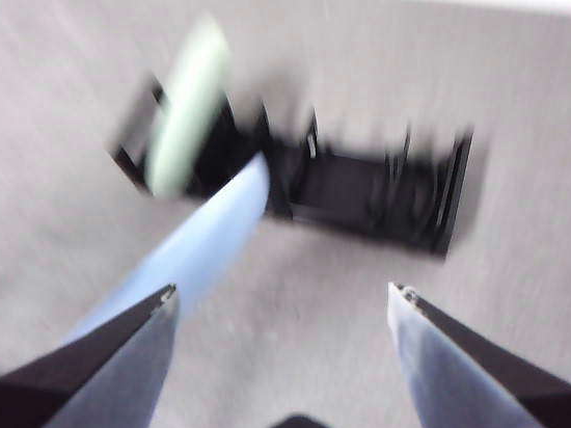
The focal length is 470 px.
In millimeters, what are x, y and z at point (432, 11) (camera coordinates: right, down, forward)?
(218, -301, 691)

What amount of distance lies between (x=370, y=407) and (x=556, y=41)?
53.9 cm

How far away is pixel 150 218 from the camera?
1.985ft

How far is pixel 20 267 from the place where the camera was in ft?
1.97

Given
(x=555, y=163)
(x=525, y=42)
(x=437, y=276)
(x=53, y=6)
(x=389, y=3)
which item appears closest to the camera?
(x=437, y=276)

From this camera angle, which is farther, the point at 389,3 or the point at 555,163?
the point at 389,3

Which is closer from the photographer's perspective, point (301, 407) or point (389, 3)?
point (301, 407)

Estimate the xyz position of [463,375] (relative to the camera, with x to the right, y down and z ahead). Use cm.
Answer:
(3.5, 3.2, 9.2)

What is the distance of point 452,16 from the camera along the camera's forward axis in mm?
681

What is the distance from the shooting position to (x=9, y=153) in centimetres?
69.8

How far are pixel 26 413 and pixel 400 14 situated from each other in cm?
74.6

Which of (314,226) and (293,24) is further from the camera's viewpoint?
(293,24)

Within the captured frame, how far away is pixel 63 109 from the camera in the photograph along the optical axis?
0.72 m

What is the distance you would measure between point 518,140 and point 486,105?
65 mm

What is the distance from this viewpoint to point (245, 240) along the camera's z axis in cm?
56.8

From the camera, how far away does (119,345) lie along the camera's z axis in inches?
3.64

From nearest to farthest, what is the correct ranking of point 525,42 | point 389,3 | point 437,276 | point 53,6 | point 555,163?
1. point 437,276
2. point 555,163
3. point 525,42
4. point 389,3
5. point 53,6

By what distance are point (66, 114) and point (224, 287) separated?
1.286 feet

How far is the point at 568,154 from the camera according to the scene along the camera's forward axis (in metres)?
0.55

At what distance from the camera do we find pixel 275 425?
465 millimetres

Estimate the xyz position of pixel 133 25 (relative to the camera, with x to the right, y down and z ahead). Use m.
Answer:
(-0.254, -0.315, 0.784)

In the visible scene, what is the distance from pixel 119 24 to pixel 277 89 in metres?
0.32

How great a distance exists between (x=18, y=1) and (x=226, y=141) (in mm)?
567
